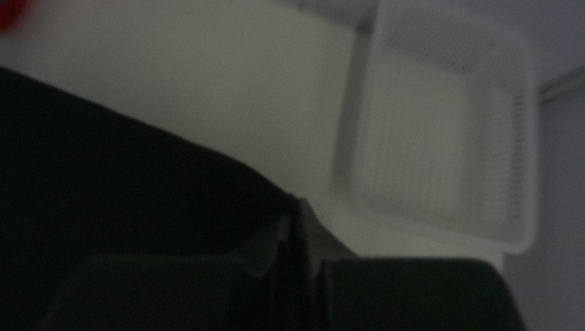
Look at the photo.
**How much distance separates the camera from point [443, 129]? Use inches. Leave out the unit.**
20.4

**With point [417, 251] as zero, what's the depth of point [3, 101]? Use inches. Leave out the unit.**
-5.3

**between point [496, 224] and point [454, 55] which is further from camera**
point [454, 55]

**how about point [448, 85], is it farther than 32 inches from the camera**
No.

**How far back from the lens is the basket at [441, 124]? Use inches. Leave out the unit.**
20.4

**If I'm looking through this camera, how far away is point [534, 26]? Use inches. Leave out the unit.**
18.7

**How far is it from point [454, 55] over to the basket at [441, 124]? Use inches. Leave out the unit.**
5.1

